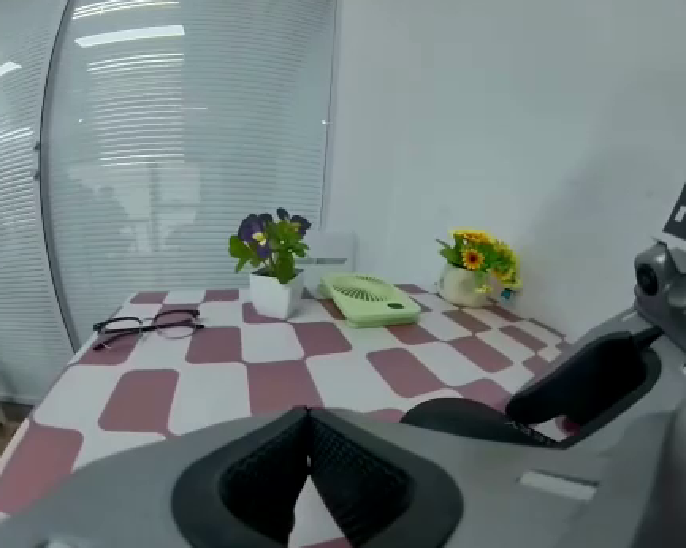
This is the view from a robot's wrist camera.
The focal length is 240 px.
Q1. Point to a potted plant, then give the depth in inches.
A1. (273,273), 12.0 in

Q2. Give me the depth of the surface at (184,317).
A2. 11.3 in.

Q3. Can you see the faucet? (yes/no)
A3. No.

